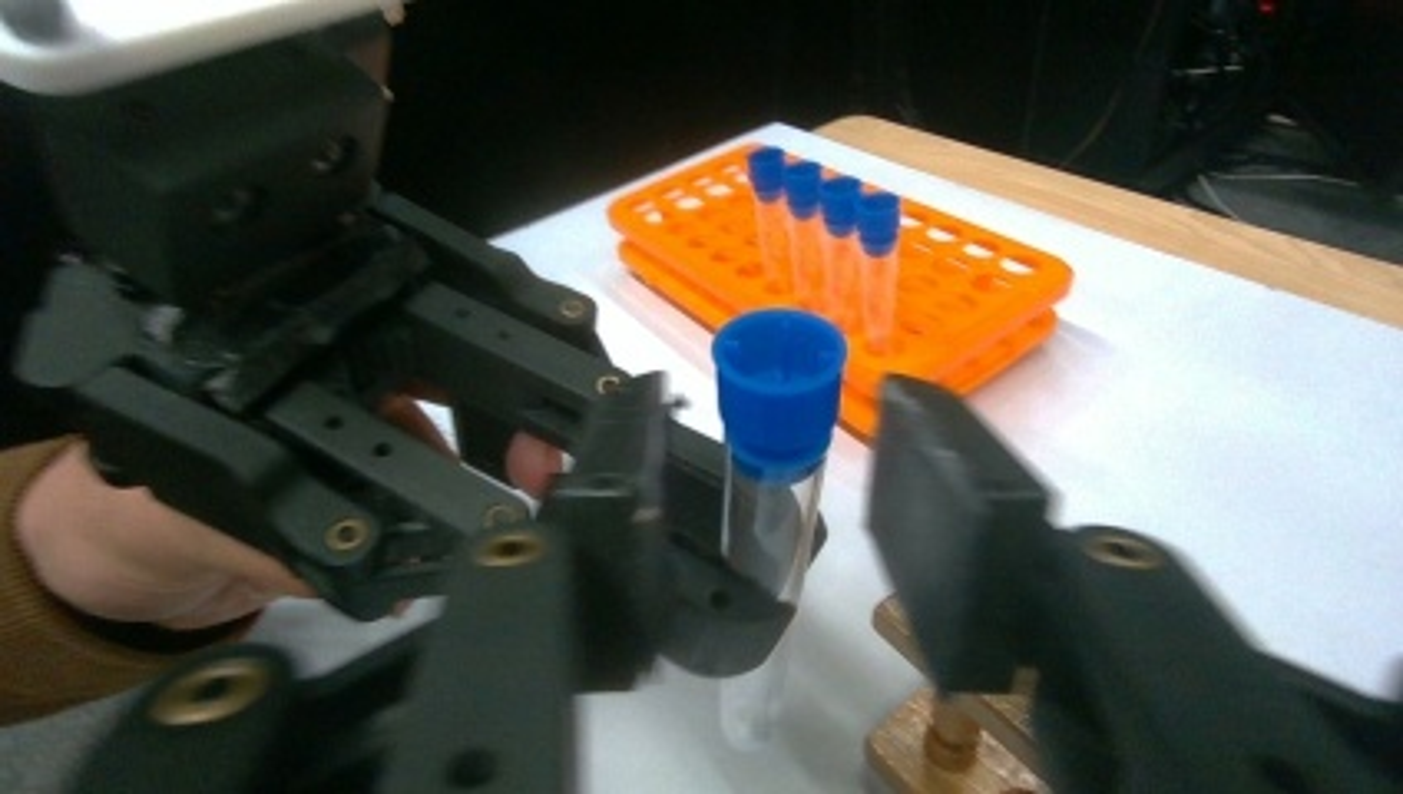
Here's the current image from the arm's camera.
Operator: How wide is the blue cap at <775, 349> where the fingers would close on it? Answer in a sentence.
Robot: The physical width of the blue cap at <775, 349> comes out to 15 millimeters.
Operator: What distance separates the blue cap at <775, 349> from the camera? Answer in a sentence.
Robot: The blue cap at <775, 349> has a depth from the camera of 93 millimeters.
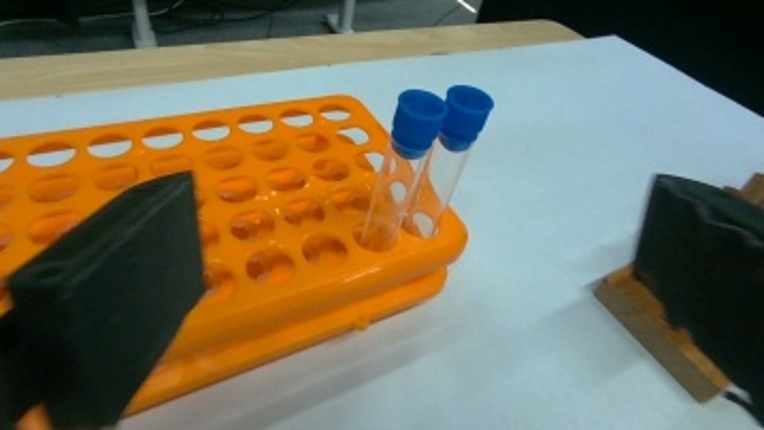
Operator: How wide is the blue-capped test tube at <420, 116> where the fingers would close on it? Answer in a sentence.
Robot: The physical width of the blue-capped test tube at <420, 116> comes out to 14 millimeters.
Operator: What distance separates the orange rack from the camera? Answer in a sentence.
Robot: The orange rack has a depth from the camera of 224 millimeters.
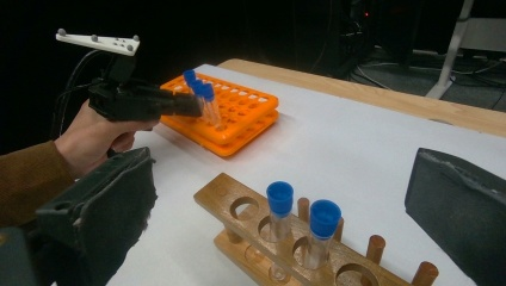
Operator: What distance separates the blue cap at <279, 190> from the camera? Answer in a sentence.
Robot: The blue cap at <279, 190> has a depth from the camera of 161 millimeters.
